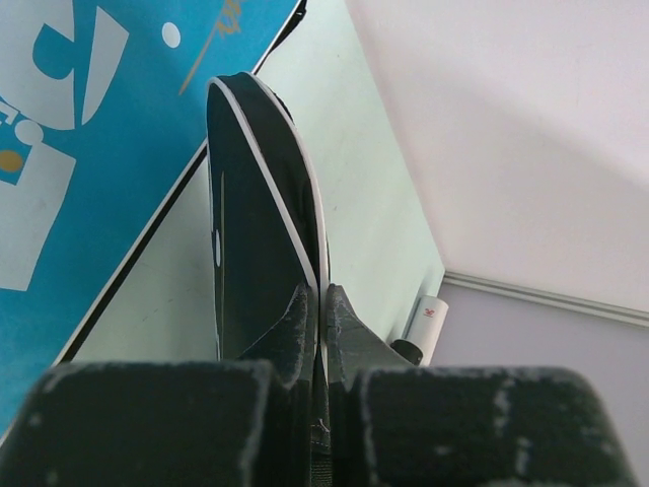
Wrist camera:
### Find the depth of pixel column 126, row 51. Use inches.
Looks like 9.9 inches.

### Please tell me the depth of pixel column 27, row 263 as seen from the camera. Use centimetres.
22.5 centimetres or so.

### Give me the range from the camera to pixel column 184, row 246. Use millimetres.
Looks like 347 millimetres.

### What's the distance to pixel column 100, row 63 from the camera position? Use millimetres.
Approximately 240 millimetres.

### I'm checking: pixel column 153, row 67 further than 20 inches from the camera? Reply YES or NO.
NO.

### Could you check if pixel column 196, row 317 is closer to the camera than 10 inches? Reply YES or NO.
NO.

